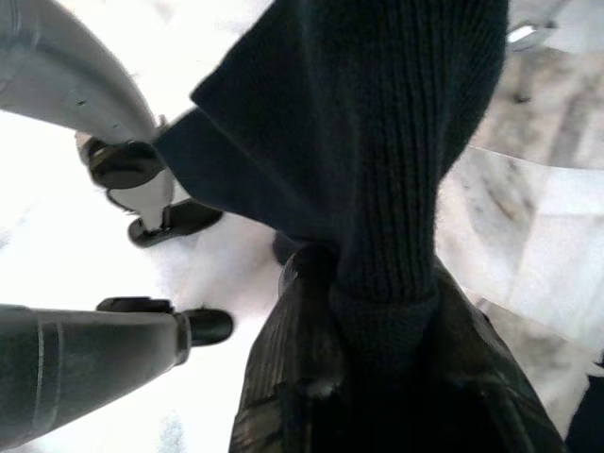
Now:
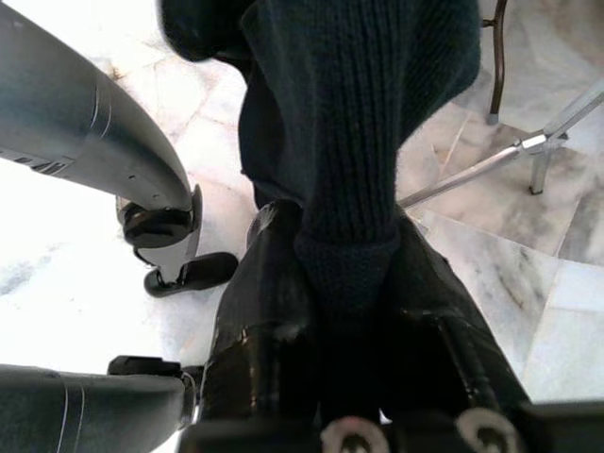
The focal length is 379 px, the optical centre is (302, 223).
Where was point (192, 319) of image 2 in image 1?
[183, 265]
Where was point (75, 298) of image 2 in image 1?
[59, 258]
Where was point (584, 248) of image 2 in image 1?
[573, 153]
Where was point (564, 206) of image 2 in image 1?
[552, 111]
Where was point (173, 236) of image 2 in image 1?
[143, 173]
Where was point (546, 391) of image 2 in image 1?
[537, 295]
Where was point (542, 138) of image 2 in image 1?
[528, 29]
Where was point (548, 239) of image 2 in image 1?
[537, 147]
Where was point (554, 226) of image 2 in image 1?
[542, 133]
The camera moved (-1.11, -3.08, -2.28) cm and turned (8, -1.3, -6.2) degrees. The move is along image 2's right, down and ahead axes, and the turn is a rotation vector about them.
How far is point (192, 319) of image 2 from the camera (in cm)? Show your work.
Same point in image 1: (183, 265)
Lens distortion: small
With the camera's turn undone = (183, 265) rotated by (-8, 1.3, 6.2) degrees = (183, 306)
Parallax in y = 306 - 319 = -13 px
Pixels from centre = 306 - 223 = 83 px
Depth = (focal length × move down - pixels from centre × move ahead) / parallax = (379 × (-3.08) - 83 × (-2.28)) / (-13) = (-1167.32 - (-189.24)) / (-13) = -978.08 / (-13) = 75.2 cm
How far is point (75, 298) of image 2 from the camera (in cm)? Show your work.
Same point in image 1: (59, 258)
Lens distortion: small
With the camera's turn undone = (59, 258) rotated by (-8, 1.3, 6.2) degrees = (62, 285)
Parallax in x = 62 - 75 = -13 px
Pixels from centre = 62 - 302 = -240 px
Depth = (focal length × move right - pixels from centre × move ahead) / parallax = (379 × (-1.11) - (-240) × (-2.28)) / (-13) = (-420.69 - 547.2) / (-13) = -967.89 / (-13) = 74.5 cm
